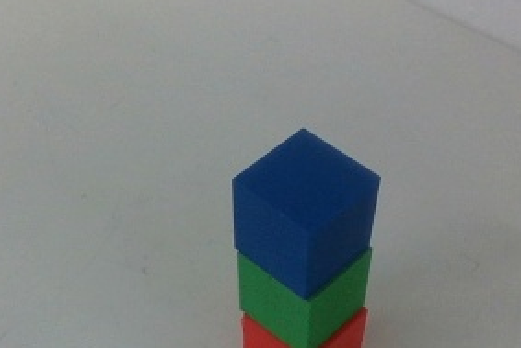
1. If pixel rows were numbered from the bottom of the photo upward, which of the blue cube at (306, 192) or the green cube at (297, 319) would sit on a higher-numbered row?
the blue cube
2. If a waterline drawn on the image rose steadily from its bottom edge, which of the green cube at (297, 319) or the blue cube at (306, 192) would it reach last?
the blue cube
